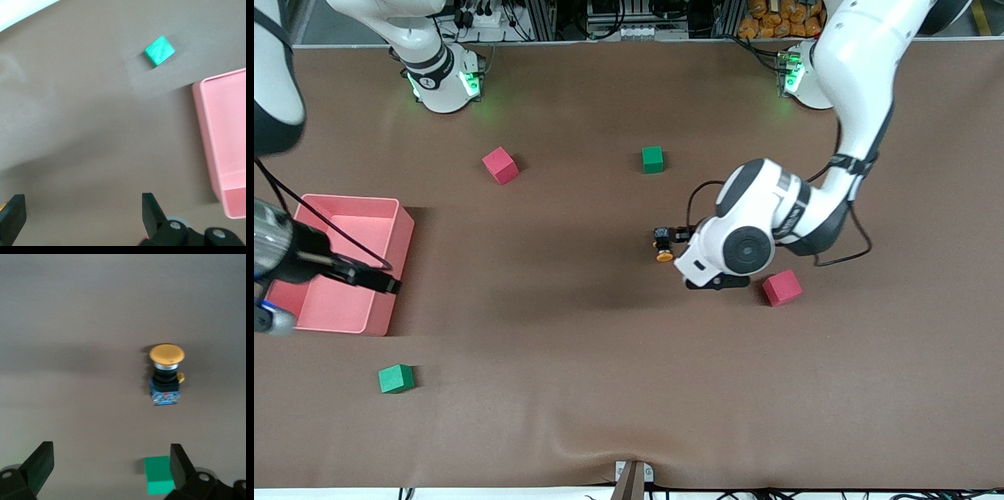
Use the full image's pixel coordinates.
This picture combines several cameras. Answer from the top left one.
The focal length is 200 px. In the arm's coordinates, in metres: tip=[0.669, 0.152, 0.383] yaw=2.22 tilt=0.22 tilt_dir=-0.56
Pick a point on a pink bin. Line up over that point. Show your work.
Pink bin: at (208, 149)
Going straight down, the gripper lands at: (121, 117)
Error right in the image ≈ 0.216 m
Error up in the image ≈ -0.071 m
Image right, in the arm's axes = (cos(yaw), sin(yaw)) = (cos(2.22), sin(2.22)) = (-0.605, 0.797)
Image up, in the arm's axes = (-sin(yaw), cos(yaw)) = (-0.797, -0.605)
Move = error right × image right + error up × image up = 0.216 × (-0.605, 0.797) + (-0.071) × (-0.797, -0.605) = (-0.074, 0.215) m
New position = tip + move = (0.669, 0.152) + (-0.074, 0.215) = (0.595, 0.367) m
Distance to move = √((-0.074)² + 0.215²) = 0.227 m
Lined up to begin with (within 0.02 m)? 0.227 ≥ 0.02, so no
